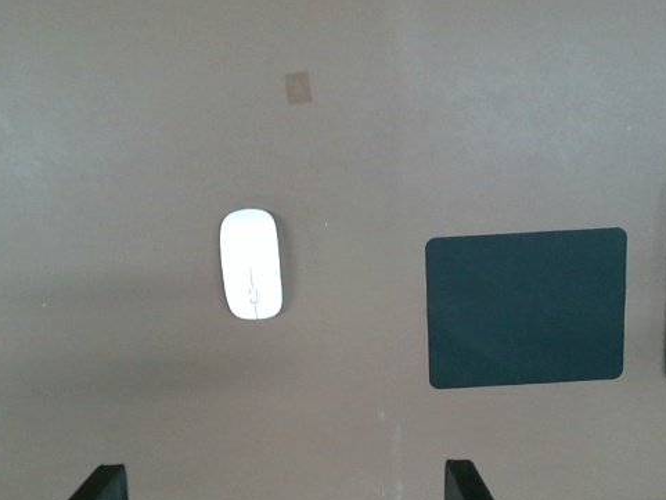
Prompt: Quick one: depth of the surface at x=290, y=392?
Response: The camera is 22.4 in from the surface at x=290, y=392.

Prompt: How much distance separates the camera from the surface at x=438, y=359?
Response: Looks like 22.3 in.

Prompt: Give me the depth of the surface at x=9, y=320.
Response: Close to 21.9 in.

Prompt: The surface at x=281, y=362 to the surface at x=438, y=359, how far?
Response: About 6.5 in, straight-line.

Prompt: what depth is the surface at x=20, y=470 at
Response: Maybe 22.8 in.

Prompt: What distance separates the surface at x=585, y=42 from the camera?
Response: 20.8 in from the camera.

Prompt: Camera distance of the surface at x=63, y=159?
Response: 21.1 in.

